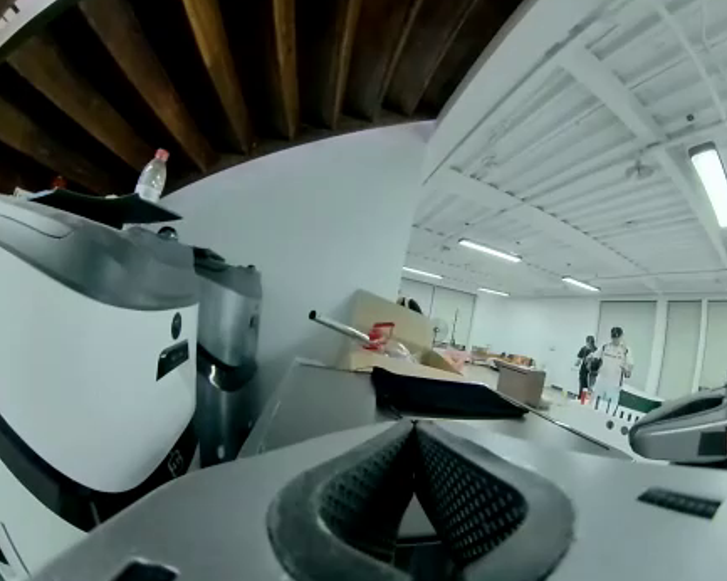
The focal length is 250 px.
- How far away from the viewer does point column 625, row 188 sit?
A) 3.53 meters
B) 1.00 meters
C) 2.32 meters
D) 1.53 meters
- D)
- Is point column 321, row 267 nearer to the point the photo was taken from than point column 549, row 329?
A) No
B) Yes
- B)
- At what distance from the camera does point column 554, row 355 appear?
A) 19.63 meters
B) 4.29 meters
C) 2.01 meters
D) 9.18 meters
- B)
- Which is the closer of the two, point column 375, row 376 or point column 534, row 222?
A) point column 375, row 376
B) point column 534, row 222
- A)
- How far is point column 350, row 351 from where the picture was taken?
A) 0.96 meters
B) 0.59 meters
C) 0.36 meters
- A)
- Quick check: how far is point column 375, row 376 from point column 554, row 355?
A) 8.96 meters
B) 5.52 meters
- B)
